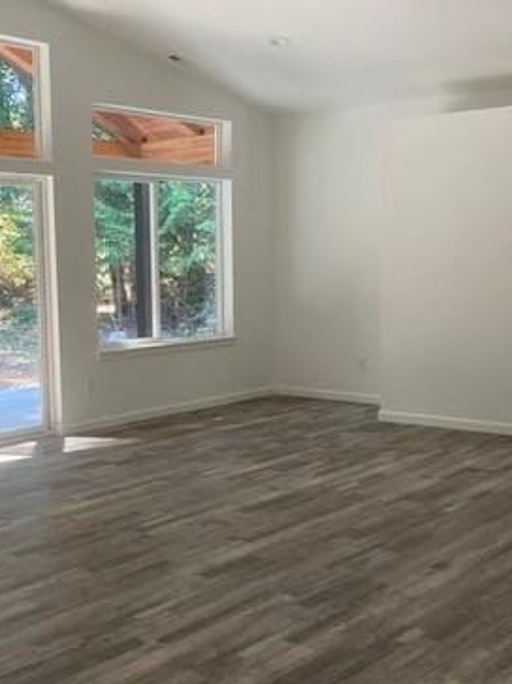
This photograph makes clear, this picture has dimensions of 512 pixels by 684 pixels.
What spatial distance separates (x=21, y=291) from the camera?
281 inches

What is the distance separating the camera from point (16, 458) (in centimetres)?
646

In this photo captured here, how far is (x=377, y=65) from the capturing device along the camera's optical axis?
25.5ft

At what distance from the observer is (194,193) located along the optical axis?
8724 millimetres

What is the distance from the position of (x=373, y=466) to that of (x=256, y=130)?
13.8ft

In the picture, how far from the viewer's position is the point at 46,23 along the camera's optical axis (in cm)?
704

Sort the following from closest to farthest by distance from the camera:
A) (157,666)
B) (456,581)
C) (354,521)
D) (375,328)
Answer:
(157,666)
(456,581)
(354,521)
(375,328)

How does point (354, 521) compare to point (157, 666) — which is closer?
point (157, 666)

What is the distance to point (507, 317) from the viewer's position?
7.23m

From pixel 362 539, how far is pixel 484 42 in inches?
166

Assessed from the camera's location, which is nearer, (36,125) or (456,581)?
(456,581)

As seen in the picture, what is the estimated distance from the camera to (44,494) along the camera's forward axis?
544 centimetres

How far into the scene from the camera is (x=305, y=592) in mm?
3825

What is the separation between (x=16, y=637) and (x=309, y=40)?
17.9ft

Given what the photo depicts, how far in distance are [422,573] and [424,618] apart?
51 cm

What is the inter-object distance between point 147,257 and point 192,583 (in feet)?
15.6

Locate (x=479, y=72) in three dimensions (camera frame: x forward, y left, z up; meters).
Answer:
(7.65, -1.77, 2.15)

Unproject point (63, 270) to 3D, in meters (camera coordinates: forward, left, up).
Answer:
(7.28, 1.53, 0.57)

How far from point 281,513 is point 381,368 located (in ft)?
10.8

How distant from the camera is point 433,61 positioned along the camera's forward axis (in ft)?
24.8

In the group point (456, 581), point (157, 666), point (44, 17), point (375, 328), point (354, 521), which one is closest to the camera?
point (157, 666)

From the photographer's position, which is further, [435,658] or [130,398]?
[130,398]

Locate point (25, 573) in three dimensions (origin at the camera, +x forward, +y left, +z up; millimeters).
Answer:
(4040, 1022, -1028)
